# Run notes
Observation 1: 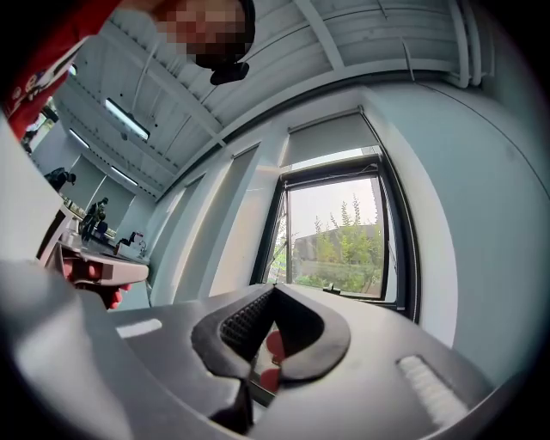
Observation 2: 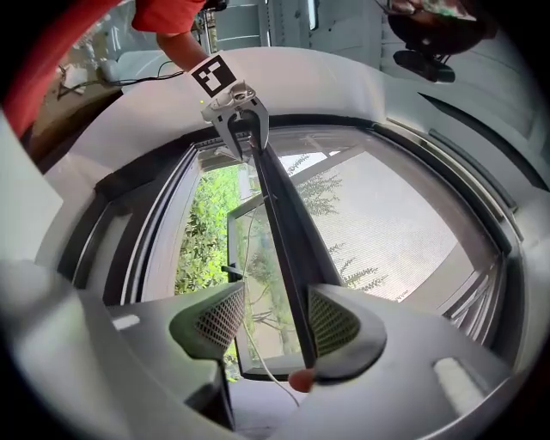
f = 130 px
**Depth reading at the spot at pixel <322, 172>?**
0.552 m

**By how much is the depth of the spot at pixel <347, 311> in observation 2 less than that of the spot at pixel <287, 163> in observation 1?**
0.925 m

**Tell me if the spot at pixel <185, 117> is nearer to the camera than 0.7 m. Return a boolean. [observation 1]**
false

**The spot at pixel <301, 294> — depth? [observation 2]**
0.094 m

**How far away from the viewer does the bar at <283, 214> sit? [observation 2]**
0.126 m

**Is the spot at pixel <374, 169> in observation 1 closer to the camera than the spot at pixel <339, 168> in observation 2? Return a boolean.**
false

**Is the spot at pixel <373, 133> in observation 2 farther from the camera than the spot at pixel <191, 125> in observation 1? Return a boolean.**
false

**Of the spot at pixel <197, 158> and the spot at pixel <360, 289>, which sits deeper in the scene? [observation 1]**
the spot at pixel <197, 158>

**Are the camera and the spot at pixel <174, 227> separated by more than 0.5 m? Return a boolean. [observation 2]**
false

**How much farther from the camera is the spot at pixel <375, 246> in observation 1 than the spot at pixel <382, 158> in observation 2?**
0.262 m

